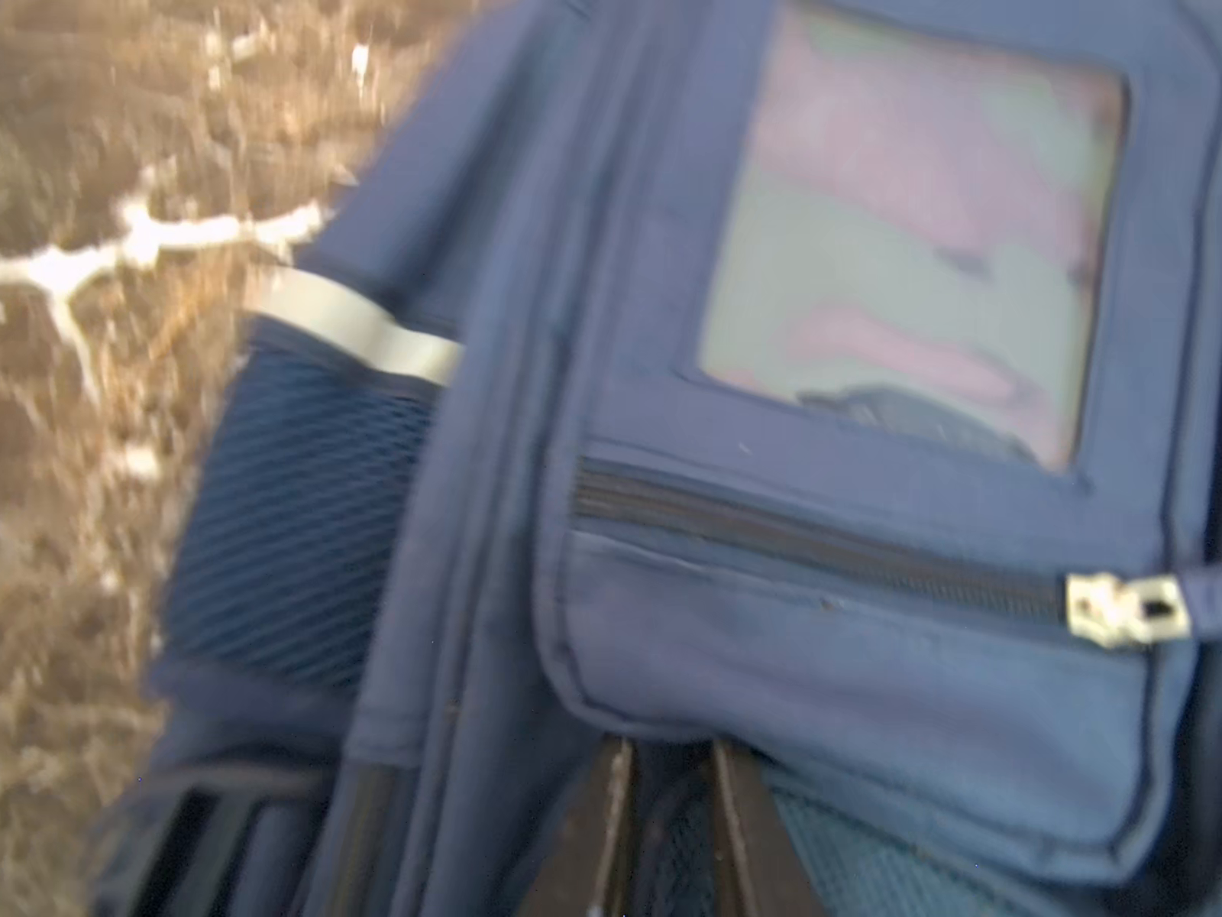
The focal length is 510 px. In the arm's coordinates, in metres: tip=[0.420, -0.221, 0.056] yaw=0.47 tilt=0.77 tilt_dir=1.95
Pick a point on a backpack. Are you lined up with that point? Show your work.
Backpack: pixel (807, 517)
Going straight down, the gripper lands at: (672, 746)
Offset right in the picture ≈ 0.028 m
Offset up in the picture ≈ 0.040 m
Picture right, in the arm's axes = (cos(yaw), sin(yaw)) = (cos(0.47), sin(0.47)) = (0.892, 0.453)
Picture up, in the arm's axes = (-sin(yaw), cos(yaw)) = (-0.453, 0.892)
Move = offset right × picture right + offset up × picture up = 0.028 × (0.892, 0.453) + 0.040 × (-0.453, 0.892) = (0.007, 0.048) m
New position = tip + move = (0.420, -0.221) + (0.007, 0.048) = (0.427, -0.173) m
Length of the move = √(0.007² + 0.048²) = 0.049 m
Lined up (within 0.02 m)? 0.049 ≥ 0.02, so no
